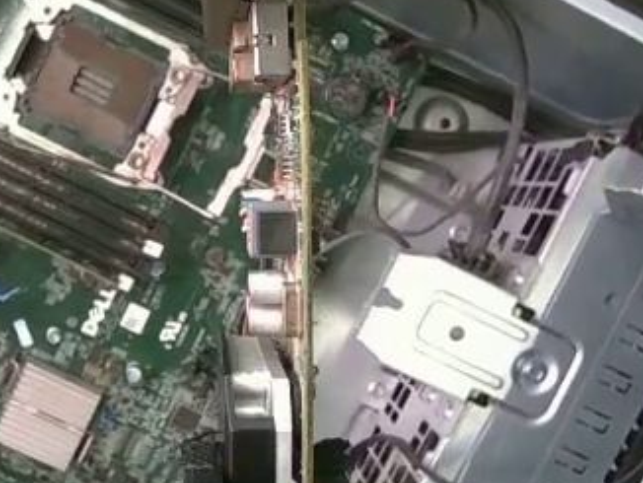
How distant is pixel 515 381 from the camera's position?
332 mm

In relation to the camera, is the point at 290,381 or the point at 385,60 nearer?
the point at 290,381

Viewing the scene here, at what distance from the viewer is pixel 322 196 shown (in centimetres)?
39.4

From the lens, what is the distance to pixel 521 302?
1.090 feet

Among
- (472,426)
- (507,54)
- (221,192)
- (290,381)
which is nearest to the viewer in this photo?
(290,381)

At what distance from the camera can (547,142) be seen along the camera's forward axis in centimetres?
38.3

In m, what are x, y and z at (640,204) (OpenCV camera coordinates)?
(0.110, -0.013, 0.286)

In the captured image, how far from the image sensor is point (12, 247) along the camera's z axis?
372 mm

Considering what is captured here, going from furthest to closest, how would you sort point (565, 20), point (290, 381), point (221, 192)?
point (221, 192) > point (565, 20) > point (290, 381)

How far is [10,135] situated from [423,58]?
0.208 m

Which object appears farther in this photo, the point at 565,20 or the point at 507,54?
the point at 507,54

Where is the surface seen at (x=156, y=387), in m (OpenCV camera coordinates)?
(-0.084, 0.074, 0.389)

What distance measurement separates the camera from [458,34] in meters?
0.359

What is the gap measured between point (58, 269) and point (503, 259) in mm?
213

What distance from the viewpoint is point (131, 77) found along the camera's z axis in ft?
1.220

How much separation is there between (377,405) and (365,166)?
12.6cm

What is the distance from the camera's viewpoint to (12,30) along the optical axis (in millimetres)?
363

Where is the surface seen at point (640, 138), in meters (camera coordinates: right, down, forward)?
(0.136, -0.044, 0.353)

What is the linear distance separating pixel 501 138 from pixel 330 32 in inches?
4.18

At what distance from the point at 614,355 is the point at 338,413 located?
0.475ft

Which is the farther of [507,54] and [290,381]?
[507,54]

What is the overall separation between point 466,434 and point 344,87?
0.565 feet

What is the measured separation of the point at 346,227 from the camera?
0.397 meters
